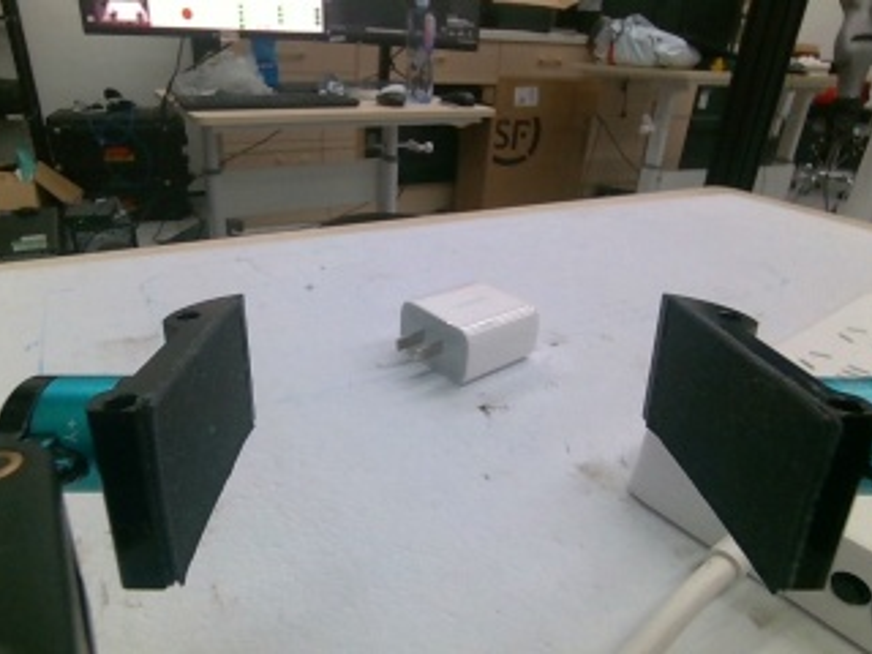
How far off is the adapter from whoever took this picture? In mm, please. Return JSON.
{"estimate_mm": 258}
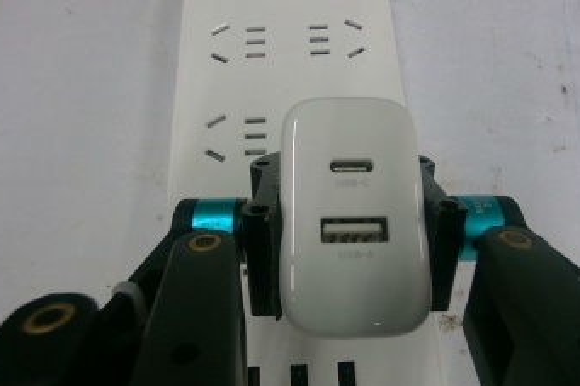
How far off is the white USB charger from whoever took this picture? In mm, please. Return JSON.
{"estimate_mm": 84}
